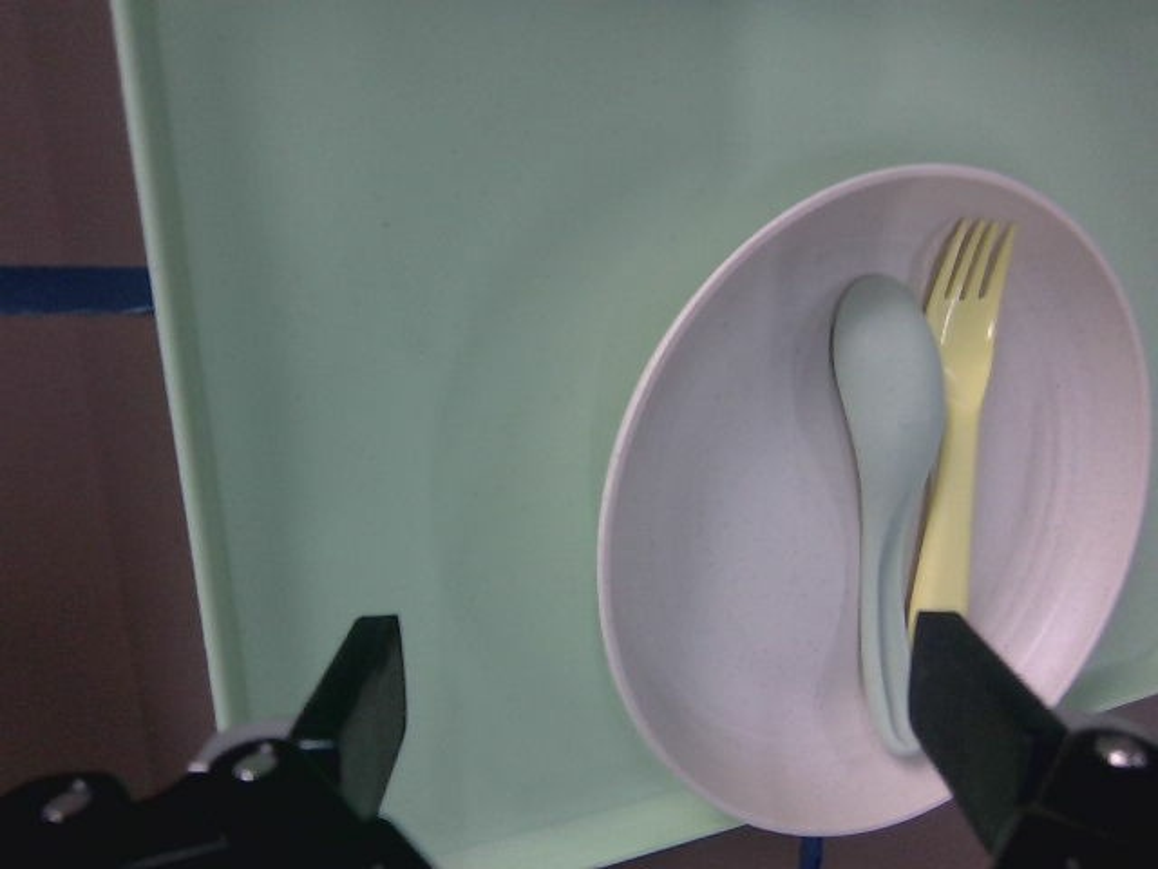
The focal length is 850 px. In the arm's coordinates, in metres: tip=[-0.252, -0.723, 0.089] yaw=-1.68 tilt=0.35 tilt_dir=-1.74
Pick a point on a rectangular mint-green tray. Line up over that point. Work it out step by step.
Rectangular mint-green tray: pixel (436, 221)
Where the gripper would land: (548, 520)
Offset right in the picture ~ -0.025 m
Offset up in the picture ~ 0.078 m
Picture right, in the arm's axes = (cos(yaw), sin(yaw)) = (cos(-1.68), sin(-1.68)) = (-0.109, -0.994)
Picture up, in the arm's axes = (-sin(yaw), cos(yaw)) = (0.994, -0.109)
Move = offset right * picture right + offset up * picture up = -0.025 * (-0.109, -0.994) + 0.078 * (0.994, -0.109) = (0.080, 0.016) m
Target = tip + move = (-0.252, -0.723) + (0.080, 0.016) = (-0.172, -0.707) m
Distance to move = sqrt(0.080**2 + 0.016**2) = 0.082 m
Lined up before the move (within 0.02 m)? 0.082 >= 0.02, so no
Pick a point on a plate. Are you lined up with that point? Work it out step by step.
Plate: pixel (730, 493)
Where the gripper would land: (548, 520)
Offset right in the picture ~ 0.054 m
Offset up in the picture ~ 0.001 m
Picture right, in the arm's axes = (cos(yaw), sin(yaw)) = (cos(-1.68), sin(-1.68)) = (-0.109, -0.994)
Picture up, in the arm's axes = (-sin(yaw), cos(yaw)) = (0.994, -0.109)
Move = offset right * picture right + offset up * picture up = 0.054 * (-0.109, -0.994) + 0.001 * (0.994, -0.109) = (-0.005, -0.054) m
Target = tip + move = (-0.252, -0.723) + (-0.005, -0.054) = (-0.257, -0.777) m
Distance to move = sqrt((-0.005)**2 + (-0.054)**2) = 0.054 m
Lined up (within 0.02 m)? 0.054 >= 0.02, so no
